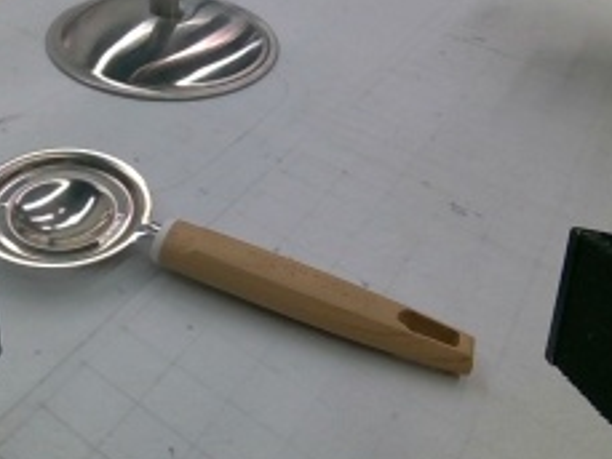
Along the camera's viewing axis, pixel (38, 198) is 23.0 centimeters out.
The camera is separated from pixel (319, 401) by 20.0 centimeters.
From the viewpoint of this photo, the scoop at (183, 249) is 21.4 centimeters away.
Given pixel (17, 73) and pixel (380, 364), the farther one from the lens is pixel (17, 73).
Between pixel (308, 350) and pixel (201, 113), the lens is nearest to pixel (308, 350).
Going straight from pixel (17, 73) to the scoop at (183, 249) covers 18.0 centimeters.
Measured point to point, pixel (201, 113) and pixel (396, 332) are 16.6 centimeters apart.
